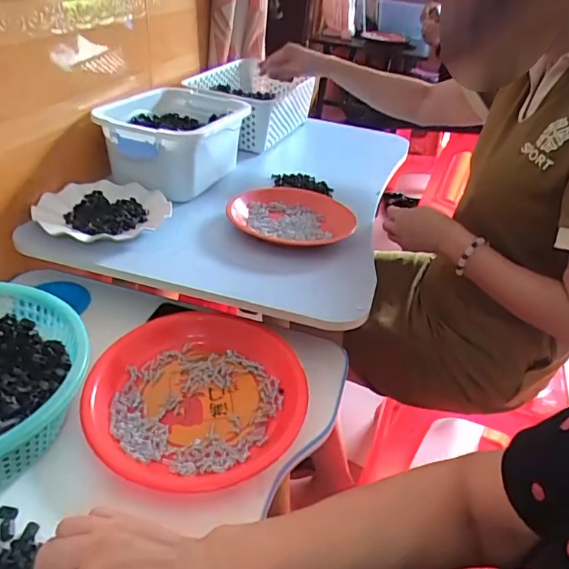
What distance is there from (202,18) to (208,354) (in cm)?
98.8

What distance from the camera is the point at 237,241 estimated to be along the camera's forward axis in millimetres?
703

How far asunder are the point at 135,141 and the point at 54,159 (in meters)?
0.155

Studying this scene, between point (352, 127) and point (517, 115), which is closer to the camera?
point (517, 115)

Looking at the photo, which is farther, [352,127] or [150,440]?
[352,127]

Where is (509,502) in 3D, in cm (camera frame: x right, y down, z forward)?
(15.1, 14.6, 33.1)

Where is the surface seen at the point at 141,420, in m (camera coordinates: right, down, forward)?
(-0.148, 0.141, 0.508)

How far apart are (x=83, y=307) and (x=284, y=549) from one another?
0.511m

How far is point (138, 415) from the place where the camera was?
1.682ft

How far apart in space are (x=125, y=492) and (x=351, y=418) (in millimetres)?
1053

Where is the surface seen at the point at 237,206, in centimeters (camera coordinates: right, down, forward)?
(-7.4, -12.3, 77.8)

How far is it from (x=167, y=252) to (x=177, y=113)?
19.15 inches

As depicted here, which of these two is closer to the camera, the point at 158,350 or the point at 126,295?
the point at 158,350

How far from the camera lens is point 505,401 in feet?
2.633

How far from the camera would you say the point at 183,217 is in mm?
765

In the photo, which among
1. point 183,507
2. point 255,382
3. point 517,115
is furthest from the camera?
point 517,115

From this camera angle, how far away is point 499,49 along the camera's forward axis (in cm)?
73.4

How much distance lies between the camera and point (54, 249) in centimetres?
65.3

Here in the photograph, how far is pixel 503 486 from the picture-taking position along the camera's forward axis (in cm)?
33.6

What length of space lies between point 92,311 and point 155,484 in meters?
0.364

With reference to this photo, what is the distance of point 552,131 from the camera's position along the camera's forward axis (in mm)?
653

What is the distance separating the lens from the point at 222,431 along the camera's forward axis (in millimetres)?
504

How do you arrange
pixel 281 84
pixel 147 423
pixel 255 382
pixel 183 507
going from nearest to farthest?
pixel 183 507 < pixel 147 423 < pixel 255 382 < pixel 281 84
